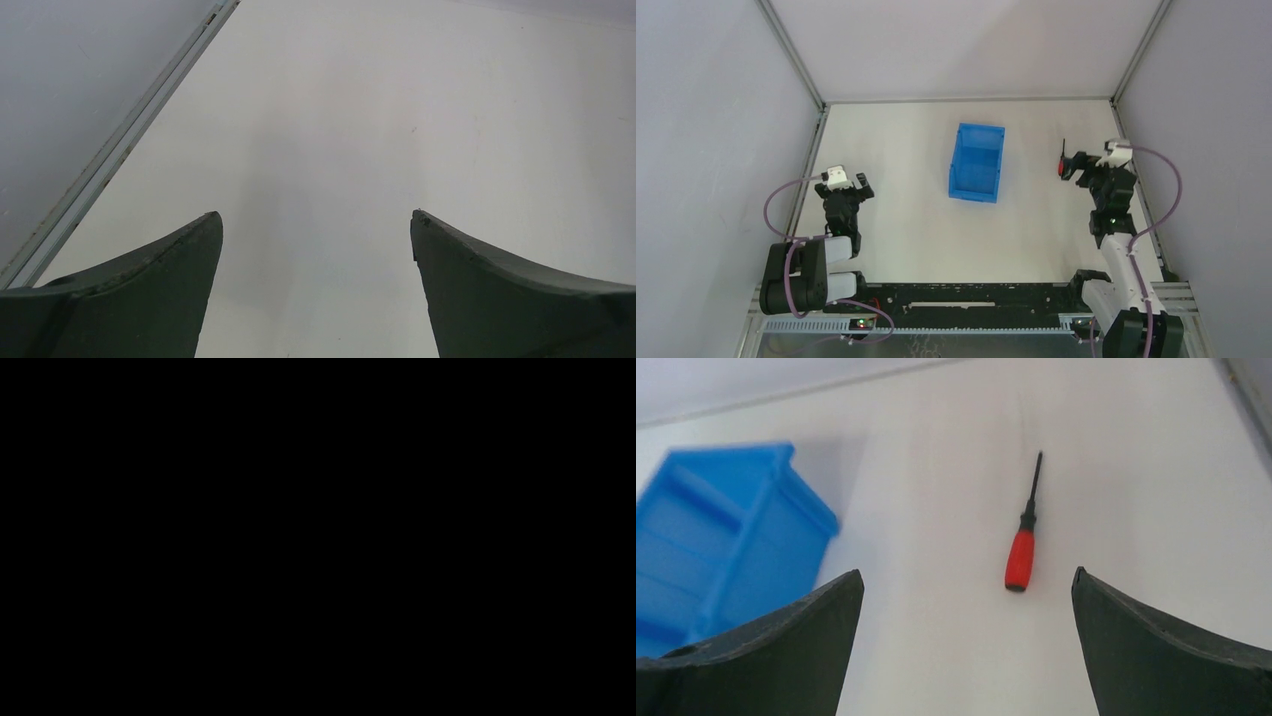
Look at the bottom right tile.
How much space is there between your fingertips and the screwdriver at (1019, 559)? (in cm) Approx. 18.9 cm
